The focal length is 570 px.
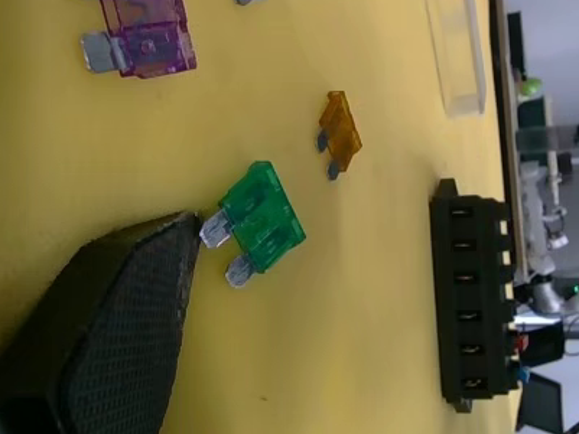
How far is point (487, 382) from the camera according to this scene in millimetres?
258

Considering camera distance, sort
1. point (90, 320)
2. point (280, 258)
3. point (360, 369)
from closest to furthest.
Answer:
point (90, 320) → point (280, 258) → point (360, 369)

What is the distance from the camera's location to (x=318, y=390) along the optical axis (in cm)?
13.8

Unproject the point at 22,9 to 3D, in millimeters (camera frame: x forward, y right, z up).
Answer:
(73, -34, 26)

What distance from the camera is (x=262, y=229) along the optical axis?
113mm

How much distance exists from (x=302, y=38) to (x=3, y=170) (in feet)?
0.309

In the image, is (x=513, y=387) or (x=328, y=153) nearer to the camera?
(x=328, y=153)

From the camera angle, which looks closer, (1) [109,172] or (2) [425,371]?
(1) [109,172]

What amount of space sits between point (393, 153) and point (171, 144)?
0.443ft

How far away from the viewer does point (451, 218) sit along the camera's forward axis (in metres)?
0.265

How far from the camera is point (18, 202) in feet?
0.231

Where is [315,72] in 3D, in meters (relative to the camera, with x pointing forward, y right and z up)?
(0.152, 0.007, 0.039)

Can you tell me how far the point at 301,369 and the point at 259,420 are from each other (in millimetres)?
20

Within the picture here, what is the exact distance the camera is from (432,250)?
10.46 inches

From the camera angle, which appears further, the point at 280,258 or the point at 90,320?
the point at 280,258

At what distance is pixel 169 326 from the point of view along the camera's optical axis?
3.24 inches

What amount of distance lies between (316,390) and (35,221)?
8.6 centimetres

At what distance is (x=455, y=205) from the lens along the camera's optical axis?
26.5cm

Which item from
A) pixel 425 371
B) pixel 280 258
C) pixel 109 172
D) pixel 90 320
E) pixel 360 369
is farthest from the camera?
pixel 425 371

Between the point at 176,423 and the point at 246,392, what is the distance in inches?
0.95

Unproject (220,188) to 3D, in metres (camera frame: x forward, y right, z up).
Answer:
(0.107, -0.013, 0.006)

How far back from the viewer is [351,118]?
0.523 feet

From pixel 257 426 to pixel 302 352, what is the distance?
0.077 ft
